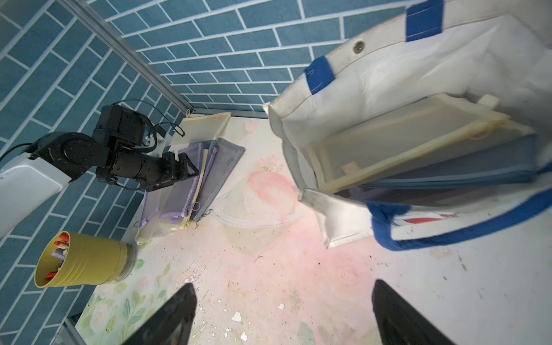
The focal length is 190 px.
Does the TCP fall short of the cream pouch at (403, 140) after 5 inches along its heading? Yes.
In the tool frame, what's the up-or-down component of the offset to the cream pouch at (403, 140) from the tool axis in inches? Up by 0.4 inches.
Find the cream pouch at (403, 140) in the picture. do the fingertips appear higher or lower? Lower.
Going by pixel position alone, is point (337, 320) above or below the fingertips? Below.
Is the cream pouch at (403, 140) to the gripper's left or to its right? Right.
